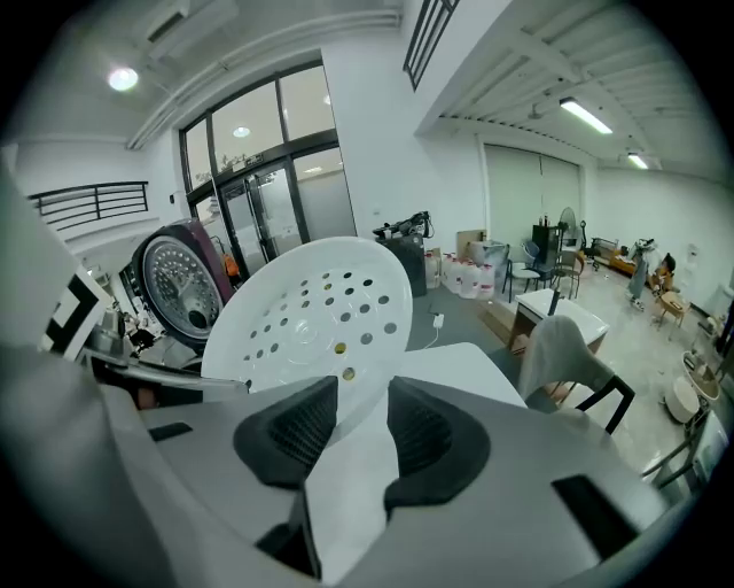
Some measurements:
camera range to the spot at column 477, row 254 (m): 2.46
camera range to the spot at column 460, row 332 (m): 1.54
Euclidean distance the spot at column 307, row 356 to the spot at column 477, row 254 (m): 3.04
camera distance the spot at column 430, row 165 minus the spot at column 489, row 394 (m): 1.98
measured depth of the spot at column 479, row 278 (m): 2.08
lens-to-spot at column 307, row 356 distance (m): 0.14
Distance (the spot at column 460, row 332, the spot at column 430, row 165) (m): 2.49
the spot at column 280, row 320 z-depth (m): 0.16
